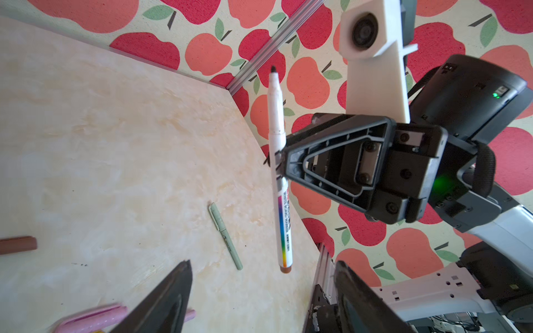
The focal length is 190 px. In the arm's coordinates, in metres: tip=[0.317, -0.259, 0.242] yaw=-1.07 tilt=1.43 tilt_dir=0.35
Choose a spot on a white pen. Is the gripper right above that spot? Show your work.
White pen: pixel (276, 124)
Spot straight below the gripper: below the image
Gap right in the image: about -0.030 m
Gap up in the image: about 0.052 m
Image right, in the arm's axes = (cos(yaw), sin(yaw)) = (cos(-1.07), sin(-1.07)) = (0.480, -0.877)
Image up, in the arm's axes = (-sin(yaw), cos(yaw)) = (0.877, 0.480)
Move = gap right * image right + gap up * image up = -0.030 * (0.480, -0.877) + 0.052 * (0.877, 0.480) = (0.031, 0.051) m
New position = tip + move = (0.317, -0.259) + (0.031, 0.051) = (0.348, -0.208) m
Length of the move = sqrt(0.031^2 + 0.051^2) = 0.060 m
Lined up (within 0.02 m)? 0.060 >= 0.02, so no
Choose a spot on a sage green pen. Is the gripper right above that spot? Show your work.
Sage green pen: pixel (213, 211)
Spot straight below the gripper: below the image
Gap right in the image: about 0.090 m
Gap up in the image: about 0.205 m
Image right, in the arm's axes = (cos(yaw), sin(yaw)) = (cos(-1.07), sin(-1.07)) = (0.480, -0.877)
Image up, in the arm's axes = (-sin(yaw), cos(yaw)) = (0.877, 0.480)
Move = gap right * image right + gap up * image up = 0.090 * (0.480, -0.877) + 0.205 * (0.877, 0.480) = (0.223, 0.019) m
New position = tip + move = (0.317, -0.259) + (0.223, 0.019) = (0.540, -0.240) m
Length of the move = sqrt(0.223^2 + 0.019^2) = 0.224 m
Lined up (within 0.02 m)? 0.224 >= 0.02, so no
